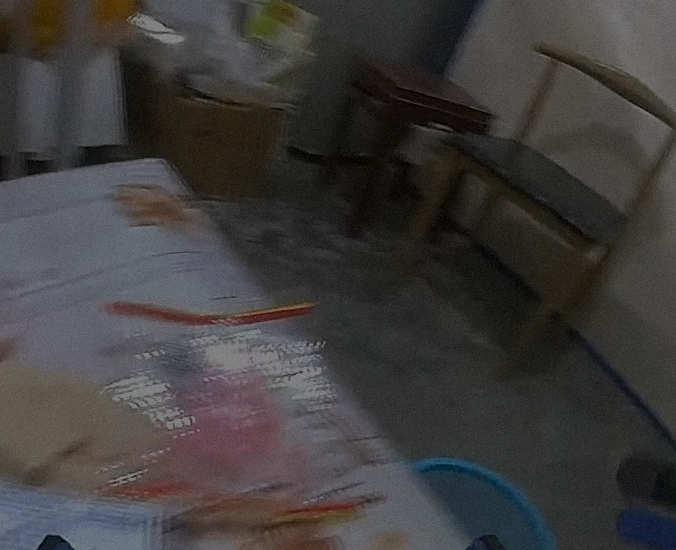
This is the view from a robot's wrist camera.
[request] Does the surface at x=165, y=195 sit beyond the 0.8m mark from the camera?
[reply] No.
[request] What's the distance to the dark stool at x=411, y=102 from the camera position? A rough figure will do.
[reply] 1.3m.
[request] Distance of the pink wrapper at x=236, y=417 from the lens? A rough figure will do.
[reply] 0.3m.
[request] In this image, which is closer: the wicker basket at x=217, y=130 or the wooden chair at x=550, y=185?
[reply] The wooden chair.
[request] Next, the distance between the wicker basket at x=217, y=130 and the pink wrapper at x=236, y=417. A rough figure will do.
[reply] 1.2m.
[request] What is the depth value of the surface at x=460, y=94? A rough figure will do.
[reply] 1.5m.
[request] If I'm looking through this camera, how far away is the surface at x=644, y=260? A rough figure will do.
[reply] 1.3m.
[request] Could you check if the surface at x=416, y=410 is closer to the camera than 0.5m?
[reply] No.
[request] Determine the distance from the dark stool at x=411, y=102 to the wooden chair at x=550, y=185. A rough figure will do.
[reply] 0.4m.
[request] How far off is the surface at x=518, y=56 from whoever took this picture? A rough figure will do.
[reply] 1.6m.
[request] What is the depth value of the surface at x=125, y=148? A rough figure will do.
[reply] 1.5m.
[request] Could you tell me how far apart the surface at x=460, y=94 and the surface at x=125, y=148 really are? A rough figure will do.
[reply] 0.9m.
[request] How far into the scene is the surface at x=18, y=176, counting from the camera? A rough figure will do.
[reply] 1.2m.
